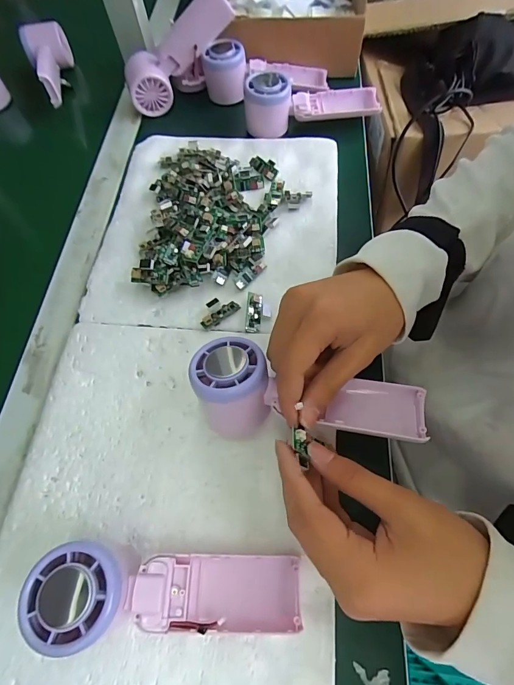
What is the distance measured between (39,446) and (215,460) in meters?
0.147

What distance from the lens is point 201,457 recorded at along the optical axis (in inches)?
11.63

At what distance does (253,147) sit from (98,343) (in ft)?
0.982

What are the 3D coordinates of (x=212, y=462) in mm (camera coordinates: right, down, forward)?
(-35, 94, 293)

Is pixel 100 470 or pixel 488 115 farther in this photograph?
pixel 488 115

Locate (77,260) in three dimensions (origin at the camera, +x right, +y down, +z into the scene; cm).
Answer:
(-19.8, -9.1, 41.2)

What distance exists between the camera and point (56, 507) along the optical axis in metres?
0.287

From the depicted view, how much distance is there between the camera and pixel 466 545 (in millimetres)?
200

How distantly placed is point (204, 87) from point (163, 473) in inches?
19.62

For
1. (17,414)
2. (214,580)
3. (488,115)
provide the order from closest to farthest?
(214,580) < (17,414) < (488,115)

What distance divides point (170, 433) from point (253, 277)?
166 mm

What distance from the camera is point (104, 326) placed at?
13.97 inches

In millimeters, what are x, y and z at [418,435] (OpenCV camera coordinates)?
(105, 61, 244)

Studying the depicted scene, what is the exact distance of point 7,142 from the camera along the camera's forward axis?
1.875 ft

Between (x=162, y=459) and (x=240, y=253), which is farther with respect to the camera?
(x=240, y=253)

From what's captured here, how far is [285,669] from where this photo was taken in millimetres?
236

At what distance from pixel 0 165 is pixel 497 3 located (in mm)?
923

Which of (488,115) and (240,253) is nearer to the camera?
(240,253)

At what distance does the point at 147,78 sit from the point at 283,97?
0.174 m

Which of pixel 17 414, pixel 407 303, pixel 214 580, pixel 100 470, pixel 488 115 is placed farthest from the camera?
pixel 488 115

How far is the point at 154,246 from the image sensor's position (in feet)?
1.249

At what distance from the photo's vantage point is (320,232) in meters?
0.392

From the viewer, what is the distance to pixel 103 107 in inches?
24.00
